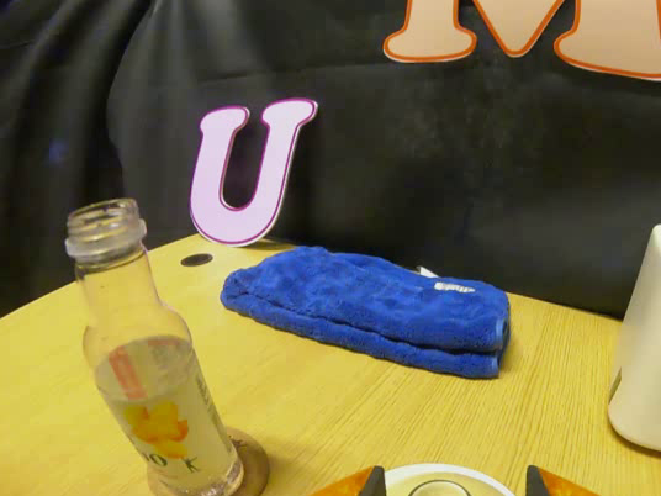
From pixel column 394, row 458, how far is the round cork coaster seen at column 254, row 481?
10.3 centimetres
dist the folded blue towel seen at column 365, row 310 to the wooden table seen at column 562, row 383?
21.6 centimetres
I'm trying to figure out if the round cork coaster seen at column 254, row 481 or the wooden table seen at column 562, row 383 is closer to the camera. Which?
the round cork coaster
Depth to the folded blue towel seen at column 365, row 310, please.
40.3 centimetres
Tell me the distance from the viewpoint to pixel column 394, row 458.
24.2 centimetres
